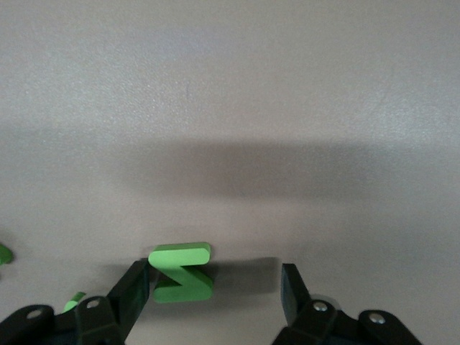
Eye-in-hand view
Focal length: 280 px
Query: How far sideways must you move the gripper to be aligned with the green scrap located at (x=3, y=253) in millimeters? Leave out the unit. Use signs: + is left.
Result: 109
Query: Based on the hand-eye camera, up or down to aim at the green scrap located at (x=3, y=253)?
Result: up
